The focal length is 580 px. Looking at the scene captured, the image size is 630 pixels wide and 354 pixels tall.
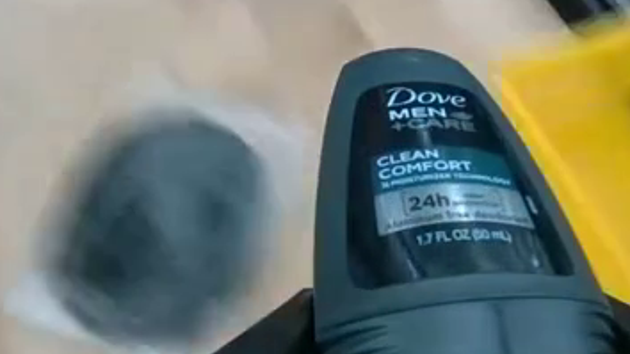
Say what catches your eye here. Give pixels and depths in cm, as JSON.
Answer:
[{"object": "dark Dove deodorant bottle", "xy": [445, 228], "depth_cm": 8.2}]

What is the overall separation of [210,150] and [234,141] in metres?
0.012

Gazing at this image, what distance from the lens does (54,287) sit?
220mm

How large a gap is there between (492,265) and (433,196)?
0.55 inches

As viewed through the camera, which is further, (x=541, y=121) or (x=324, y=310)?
(x=541, y=121)

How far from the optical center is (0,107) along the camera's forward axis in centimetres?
25.5

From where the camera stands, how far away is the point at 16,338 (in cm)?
21.1

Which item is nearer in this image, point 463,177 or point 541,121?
point 463,177

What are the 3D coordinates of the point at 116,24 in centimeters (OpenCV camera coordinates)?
(-8.8, -6.9, 28.1)

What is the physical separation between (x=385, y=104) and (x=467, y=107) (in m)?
0.015

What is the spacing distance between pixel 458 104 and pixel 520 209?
0.98 inches

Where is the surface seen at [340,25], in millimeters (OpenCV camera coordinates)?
(14, -74, 290)

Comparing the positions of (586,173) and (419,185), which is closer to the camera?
(419,185)

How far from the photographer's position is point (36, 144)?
0.814 feet

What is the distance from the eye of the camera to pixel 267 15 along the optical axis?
29.0 cm

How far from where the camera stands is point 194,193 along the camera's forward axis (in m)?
0.231

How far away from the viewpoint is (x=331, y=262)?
3.49 inches

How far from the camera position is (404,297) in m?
0.077
